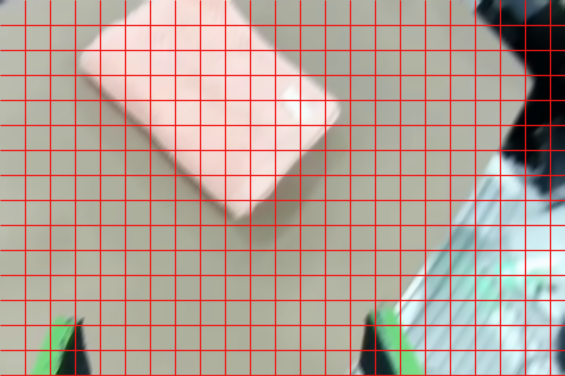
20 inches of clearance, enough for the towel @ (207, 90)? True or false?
True
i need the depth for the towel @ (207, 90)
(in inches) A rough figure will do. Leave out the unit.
20
